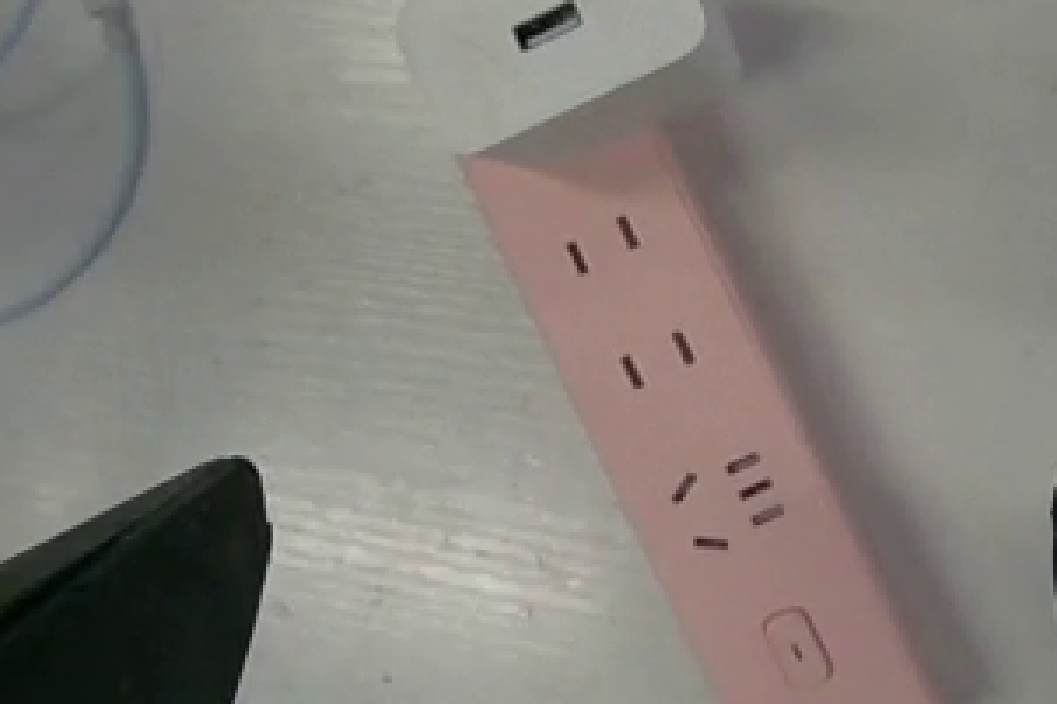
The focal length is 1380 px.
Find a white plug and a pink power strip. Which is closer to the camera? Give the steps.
White plug: at (582, 36), depth ≈ 24.8 cm
Pink power strip: at (729, 499), depth ≈ 30.5 cm
Compare the depths: 24.8 < 30.5
Closer: white plug
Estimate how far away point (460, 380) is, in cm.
34.1
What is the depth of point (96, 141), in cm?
35.0
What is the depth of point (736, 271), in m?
0.33
